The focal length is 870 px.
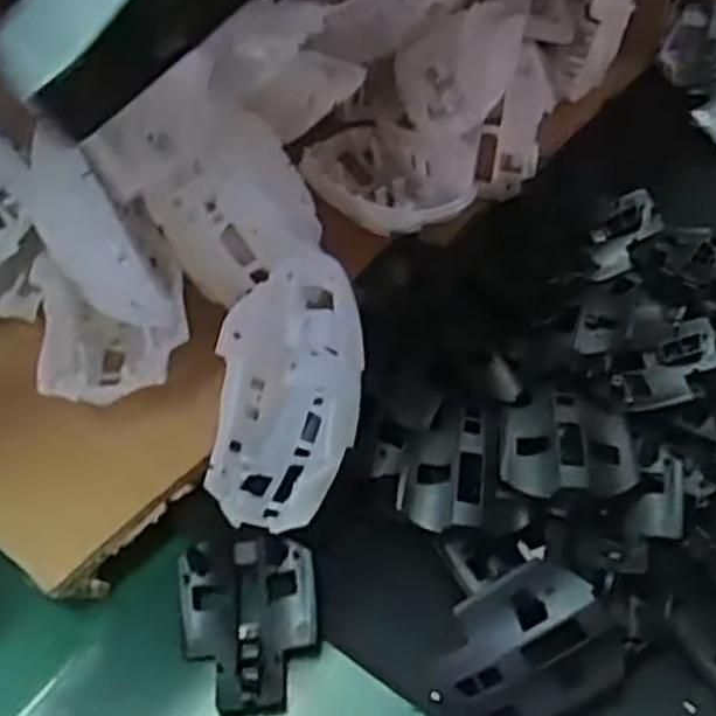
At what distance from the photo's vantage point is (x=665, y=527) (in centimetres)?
33.0

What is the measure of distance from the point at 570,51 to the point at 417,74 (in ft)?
0.354

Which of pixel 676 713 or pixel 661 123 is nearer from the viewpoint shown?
pixel 676 713

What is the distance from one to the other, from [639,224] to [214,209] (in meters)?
0.211

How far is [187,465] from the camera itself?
37.6 centimetres

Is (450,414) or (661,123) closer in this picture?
(450,414)

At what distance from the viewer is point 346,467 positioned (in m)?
0.359

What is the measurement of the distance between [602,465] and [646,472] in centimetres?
2.4

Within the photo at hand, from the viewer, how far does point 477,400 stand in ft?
1.217

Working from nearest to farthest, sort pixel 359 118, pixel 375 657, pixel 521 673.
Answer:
pixel 521 673 → pixel 375 657 → pixel 359 118

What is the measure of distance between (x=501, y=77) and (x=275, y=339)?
0.209 metres

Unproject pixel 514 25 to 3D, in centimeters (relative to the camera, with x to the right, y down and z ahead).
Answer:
(9.0, -19.1, 49.3)

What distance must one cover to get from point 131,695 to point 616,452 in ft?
0.682

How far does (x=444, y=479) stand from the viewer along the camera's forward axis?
343 mm

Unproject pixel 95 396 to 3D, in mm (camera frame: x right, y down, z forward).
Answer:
(-113, 17, 374)

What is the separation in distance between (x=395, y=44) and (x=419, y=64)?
0.020 meters

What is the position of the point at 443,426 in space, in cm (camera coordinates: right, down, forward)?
(3.6, 2.9, 36.1)

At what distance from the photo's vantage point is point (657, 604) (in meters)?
0.330

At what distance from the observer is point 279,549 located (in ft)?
1.134

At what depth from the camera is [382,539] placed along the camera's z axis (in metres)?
0.352

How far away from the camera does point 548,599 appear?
1.003ft

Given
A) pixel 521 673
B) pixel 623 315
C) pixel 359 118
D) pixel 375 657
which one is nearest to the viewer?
pixel 521 673
